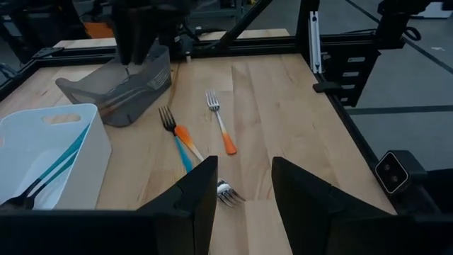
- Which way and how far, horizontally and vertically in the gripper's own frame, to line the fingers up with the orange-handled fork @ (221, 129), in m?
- Left by 0.024 metres and down by 0.087 metres.
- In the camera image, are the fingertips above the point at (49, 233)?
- Yes.
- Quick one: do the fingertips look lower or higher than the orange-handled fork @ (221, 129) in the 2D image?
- Lower.
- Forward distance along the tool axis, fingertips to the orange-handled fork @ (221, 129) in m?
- ~0.298 metres.
